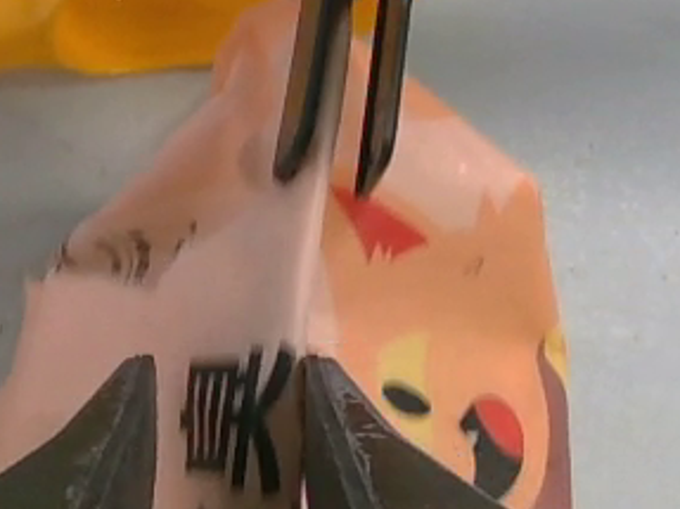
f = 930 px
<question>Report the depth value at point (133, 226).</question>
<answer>22.3 centimeters</answer>
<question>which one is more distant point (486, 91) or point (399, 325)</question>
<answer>Point (486, 91)</answer>
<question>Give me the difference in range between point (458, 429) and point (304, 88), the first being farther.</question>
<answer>4.4 centimeters</answer>
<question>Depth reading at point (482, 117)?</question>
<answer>33.7 centimeters</answer>
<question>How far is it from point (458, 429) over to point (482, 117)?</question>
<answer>15.7 centimeters</answer>
